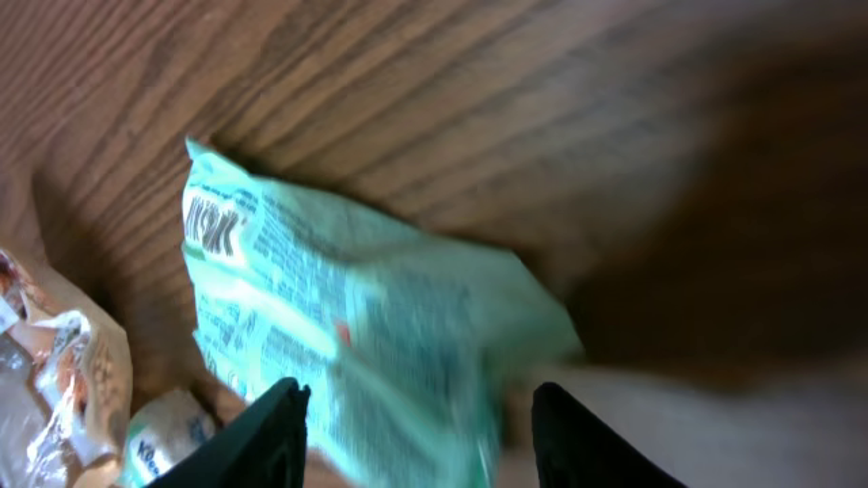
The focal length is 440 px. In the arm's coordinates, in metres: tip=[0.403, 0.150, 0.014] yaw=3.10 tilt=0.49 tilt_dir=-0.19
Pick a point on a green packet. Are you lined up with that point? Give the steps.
Green packet: pixel (402, 316)
Spot straight below the gripper: (458, 366)
Offset right in the picture ≈ -0.015 m
Offset up in the picture ≈ 0.009 m
Picture right, in the arm's axes = (cos(yaw), sin(yaw)) = (cos(3.10), sin(3.10)) = (-0.999, 0.042)
Picture up, in the arm's axes = (-sin(yaw), cos(yaw)) = (-0.042, -0.999)
Move = offset right × picture right + offset up × picture up = -0.015 × (-0.999, 0.042) + 0.009 × (-0.042, -0.999) = (0.015, -0.010) m
New position = tip + move = (0.403, 0.150) + (0.015, -0.010) = (0.418, 0.140) m
Length of the move = √(0.015² + (-0.010)²) = 0.018 m
Lined up (within 0.02 m)? 0.018 < 0.02, so yes
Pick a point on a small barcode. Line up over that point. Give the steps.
Small barcode: pixel (209, 224)
Spot straight below the gripper: (458, 366)
Offset right in the picture ≈ -0.084 m
Offset up in the picture ≈ 0.023 m
Picture right, in the arm's axes = (cos(yaw), sin(yaw)) = (cos(3.10), sin(3.10)) = (-0.999, 0.042)
Picture up, in the arm's axes = (-sin(yaw), cos(yaw)) = (-0.042, -0.999)
Move = offset right × picture right + offset up × picture up = -0.084 × (-0.999, 0.042) + 0.023 × (-0.042, -0.999) = (0.083, -0.027) m
New position = tip + move = (0.403, 0.150) + (0.083, -0.027) = (0.486, 0.123) m
Length of the move = √(0.083² + (-0.027)²) = 0.087 m
Lined up before the move (within 0.02 m)? 0.087 ≥ 0.02, so no
